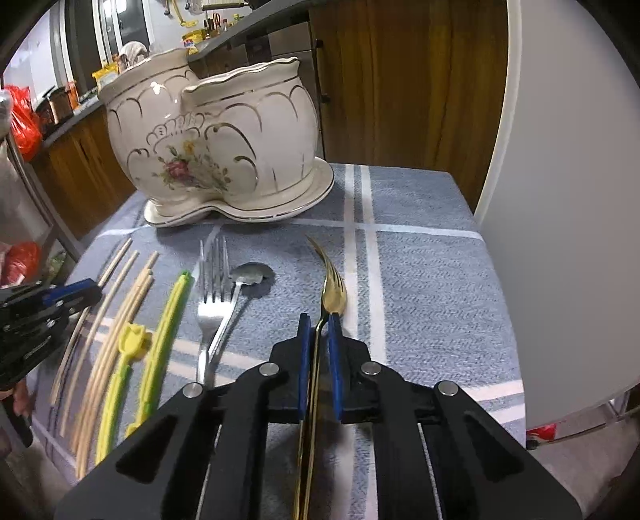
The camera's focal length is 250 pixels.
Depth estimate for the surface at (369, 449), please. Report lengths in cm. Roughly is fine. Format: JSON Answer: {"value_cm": 9}
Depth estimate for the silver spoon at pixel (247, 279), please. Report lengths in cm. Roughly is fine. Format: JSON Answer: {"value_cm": 15}
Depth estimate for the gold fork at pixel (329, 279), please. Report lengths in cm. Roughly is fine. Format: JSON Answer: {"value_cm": 15}
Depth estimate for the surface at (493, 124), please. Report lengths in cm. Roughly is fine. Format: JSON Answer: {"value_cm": 21}
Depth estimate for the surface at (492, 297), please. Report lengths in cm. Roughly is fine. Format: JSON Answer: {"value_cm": 13}
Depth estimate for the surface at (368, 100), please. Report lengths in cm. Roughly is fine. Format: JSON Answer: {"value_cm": 37}
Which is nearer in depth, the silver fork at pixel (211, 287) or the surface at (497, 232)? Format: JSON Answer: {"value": "silver fork at pixel (211, 287)"}
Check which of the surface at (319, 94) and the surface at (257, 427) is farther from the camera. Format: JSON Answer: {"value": "surface at (319, 94)"}
